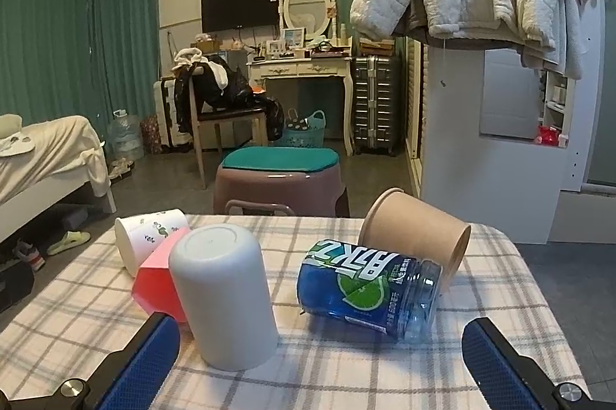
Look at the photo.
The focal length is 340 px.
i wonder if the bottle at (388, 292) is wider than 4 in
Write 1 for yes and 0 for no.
0
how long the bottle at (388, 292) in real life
About 4.4 in, I think.
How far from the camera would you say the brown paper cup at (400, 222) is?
Its depth is about 12.2 in.
